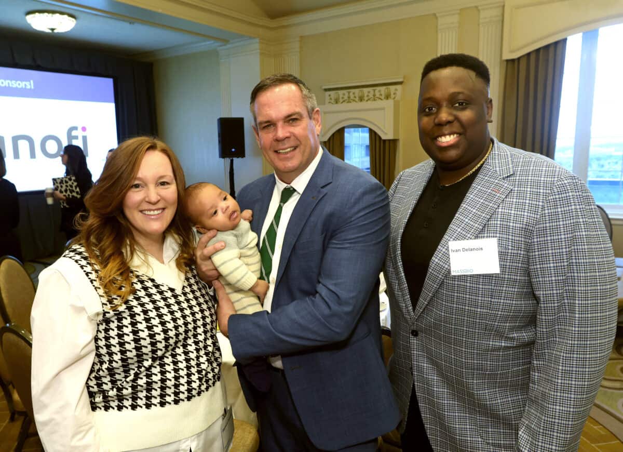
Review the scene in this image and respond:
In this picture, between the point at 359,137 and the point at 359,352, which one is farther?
the point at 359,137

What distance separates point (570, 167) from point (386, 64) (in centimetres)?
276

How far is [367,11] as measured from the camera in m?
6.16

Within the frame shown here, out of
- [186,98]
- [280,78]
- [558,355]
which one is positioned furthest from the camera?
[186,98]

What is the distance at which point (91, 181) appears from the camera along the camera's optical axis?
581cm

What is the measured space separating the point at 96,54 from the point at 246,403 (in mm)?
7888

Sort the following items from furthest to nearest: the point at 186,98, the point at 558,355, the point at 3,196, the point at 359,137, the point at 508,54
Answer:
the point at 186,98 → the point at 359,137 → the point at 508,54 → the point at 3,196 → the point at 558,355

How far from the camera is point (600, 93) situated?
5086 mm

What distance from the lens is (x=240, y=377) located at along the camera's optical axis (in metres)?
1.55

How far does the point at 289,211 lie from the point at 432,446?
2.98 ft

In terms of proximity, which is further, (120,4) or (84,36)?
(84,36)

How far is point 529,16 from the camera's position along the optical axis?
4.98 m

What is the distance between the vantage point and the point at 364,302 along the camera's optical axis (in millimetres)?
1287

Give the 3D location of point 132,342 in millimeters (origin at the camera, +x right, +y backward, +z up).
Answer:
(-490, -1195, -317)

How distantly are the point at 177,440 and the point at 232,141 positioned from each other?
19.7ft

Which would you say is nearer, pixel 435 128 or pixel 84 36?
pixel 435 128

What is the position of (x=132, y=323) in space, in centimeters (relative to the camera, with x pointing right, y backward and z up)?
(-49, -120, -27)

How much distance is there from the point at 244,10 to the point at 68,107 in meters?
3.54

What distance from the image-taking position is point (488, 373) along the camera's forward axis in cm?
130

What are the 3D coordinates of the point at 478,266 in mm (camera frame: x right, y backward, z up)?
(474, -1243, -116)

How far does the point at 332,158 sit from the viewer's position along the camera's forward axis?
148cm

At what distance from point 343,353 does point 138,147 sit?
88 cm

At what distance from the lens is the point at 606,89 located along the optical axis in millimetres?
5051
